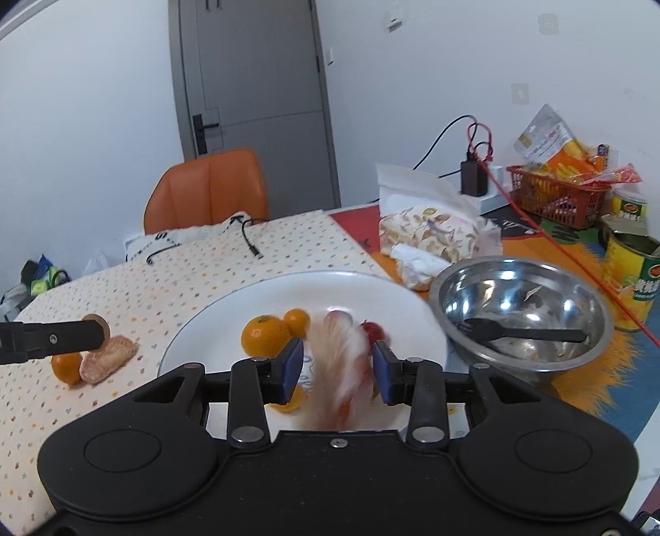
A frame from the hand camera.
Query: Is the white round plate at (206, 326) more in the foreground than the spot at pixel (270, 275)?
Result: yes
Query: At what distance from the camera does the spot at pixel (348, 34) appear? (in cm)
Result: 116.7 centimetres
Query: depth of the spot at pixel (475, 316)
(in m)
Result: 0.239 metres
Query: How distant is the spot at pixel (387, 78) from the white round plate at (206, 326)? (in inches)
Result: 46.5 inches
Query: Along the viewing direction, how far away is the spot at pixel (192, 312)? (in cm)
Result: 33.1 centimetres
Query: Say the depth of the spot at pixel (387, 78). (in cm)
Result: 104.2 centimetres
